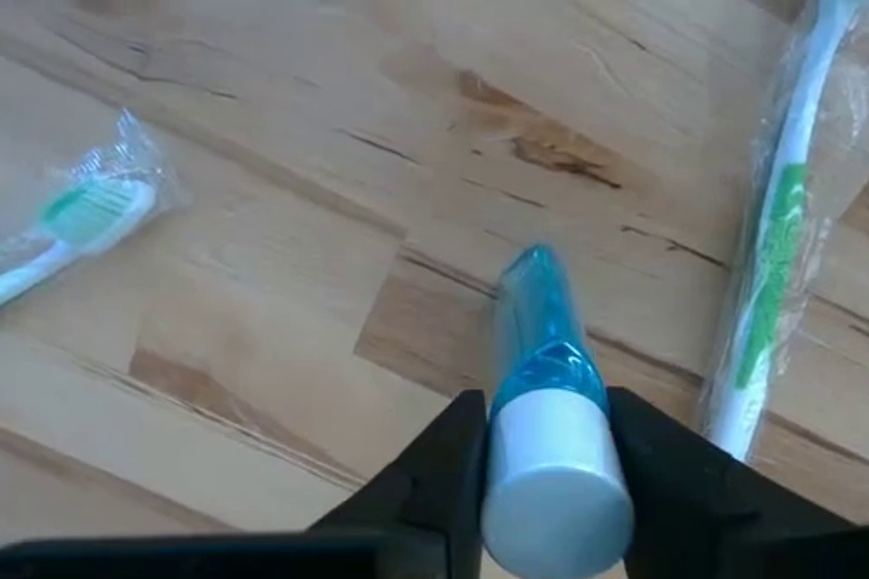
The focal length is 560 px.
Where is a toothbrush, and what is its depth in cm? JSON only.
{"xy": [737, 400], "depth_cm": 16.3}
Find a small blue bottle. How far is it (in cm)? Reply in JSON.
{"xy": [557, 513], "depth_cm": 7.6}
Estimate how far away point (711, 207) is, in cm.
14.9
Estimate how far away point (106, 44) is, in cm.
14.4
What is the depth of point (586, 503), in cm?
7.6
